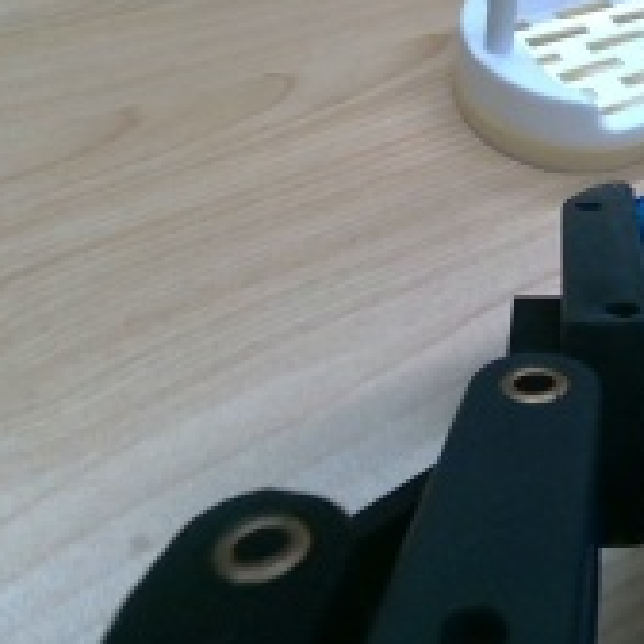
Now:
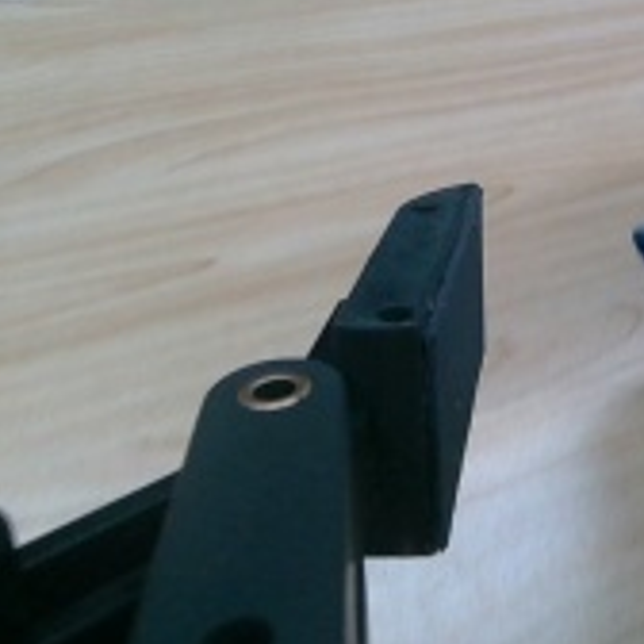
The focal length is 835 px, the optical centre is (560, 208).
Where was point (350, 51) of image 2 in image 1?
out of view
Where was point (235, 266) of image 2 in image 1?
out of view
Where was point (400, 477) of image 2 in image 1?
on the gripper
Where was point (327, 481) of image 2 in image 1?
on the gripper
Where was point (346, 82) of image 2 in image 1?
out of view
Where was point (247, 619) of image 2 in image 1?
on the gripper
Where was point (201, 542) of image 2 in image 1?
on the gripper
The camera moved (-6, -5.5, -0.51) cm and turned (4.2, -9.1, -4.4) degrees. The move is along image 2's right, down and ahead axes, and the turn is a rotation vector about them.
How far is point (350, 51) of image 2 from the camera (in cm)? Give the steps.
In image 1: out of view, so can't triangulate
Depth ≈ 34.1 cm
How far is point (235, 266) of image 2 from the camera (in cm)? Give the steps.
In image 1: out of view, so can't triangulate
Depth ≈ 25.4 cm
